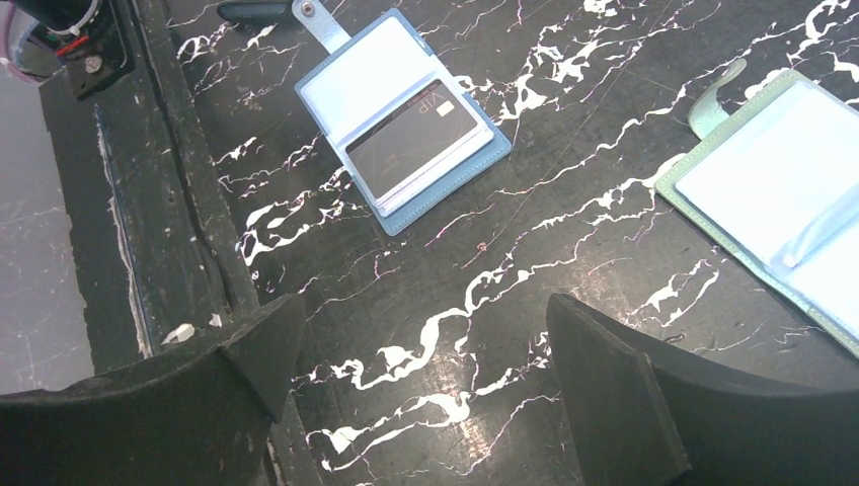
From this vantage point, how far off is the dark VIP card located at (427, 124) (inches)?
Roughly 12.0 in.
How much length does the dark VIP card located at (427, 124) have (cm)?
Roughly 8.7 cm.
